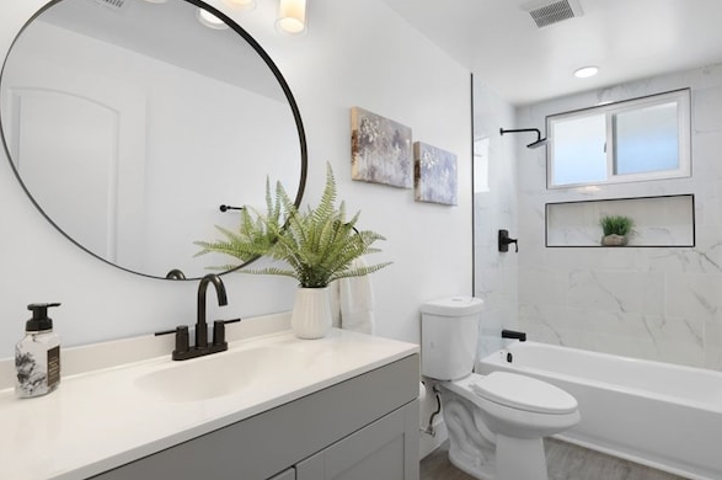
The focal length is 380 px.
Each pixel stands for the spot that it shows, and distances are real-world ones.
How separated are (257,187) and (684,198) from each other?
297cm

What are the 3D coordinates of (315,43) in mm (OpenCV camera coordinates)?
(-186, -806, 1581)

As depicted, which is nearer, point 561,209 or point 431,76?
point 431,76

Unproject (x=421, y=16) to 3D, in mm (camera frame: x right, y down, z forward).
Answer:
(321, -1182, 2021)

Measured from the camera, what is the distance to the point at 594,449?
2183 mm

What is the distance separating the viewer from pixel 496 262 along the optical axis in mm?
3006

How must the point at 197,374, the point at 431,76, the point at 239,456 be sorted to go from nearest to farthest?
the point at 239,456, the point at 197,374, the point at 431,76

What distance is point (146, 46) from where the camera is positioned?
114cm

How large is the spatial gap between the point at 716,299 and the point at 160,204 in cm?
329

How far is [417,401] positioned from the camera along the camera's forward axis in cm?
124

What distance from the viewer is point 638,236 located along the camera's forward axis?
285cm

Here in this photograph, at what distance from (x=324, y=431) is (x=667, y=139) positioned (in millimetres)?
3200

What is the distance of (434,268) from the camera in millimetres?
2254

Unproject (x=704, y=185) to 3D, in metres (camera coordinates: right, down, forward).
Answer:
(2.34, -0.37, 2.55)

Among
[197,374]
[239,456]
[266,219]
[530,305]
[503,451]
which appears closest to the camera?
[239,456]

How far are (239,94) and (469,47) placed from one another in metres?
1.62

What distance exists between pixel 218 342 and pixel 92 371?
31 cm

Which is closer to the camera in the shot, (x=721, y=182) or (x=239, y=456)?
(x=239, y=456)

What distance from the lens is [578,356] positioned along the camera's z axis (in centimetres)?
275

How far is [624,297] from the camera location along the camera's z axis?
9.28 feet

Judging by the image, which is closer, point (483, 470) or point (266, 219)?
point (266, 219)

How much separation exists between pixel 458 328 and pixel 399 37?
1.57 meters

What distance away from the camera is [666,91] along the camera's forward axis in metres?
2.68
